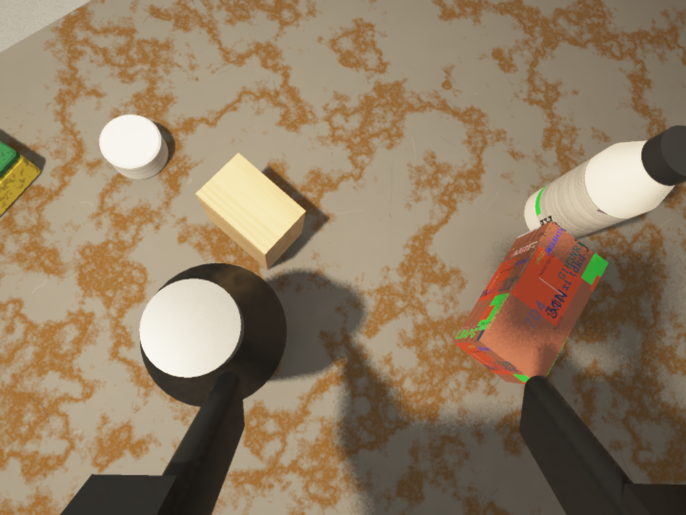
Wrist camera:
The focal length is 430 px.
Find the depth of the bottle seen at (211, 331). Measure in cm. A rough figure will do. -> I'd say 13 cm.
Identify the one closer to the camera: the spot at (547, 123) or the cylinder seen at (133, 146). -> The cylinder seen at (133, 146) is nearer.
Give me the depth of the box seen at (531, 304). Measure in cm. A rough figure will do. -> Approximately 28 cm.
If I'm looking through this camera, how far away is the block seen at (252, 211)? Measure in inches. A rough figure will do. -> The camera is 10 in from the block seen at (252, 211).
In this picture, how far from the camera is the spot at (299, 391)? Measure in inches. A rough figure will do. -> Looks like 11 in.
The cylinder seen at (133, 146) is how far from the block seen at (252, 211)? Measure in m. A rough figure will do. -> Looks like 0.10 m.
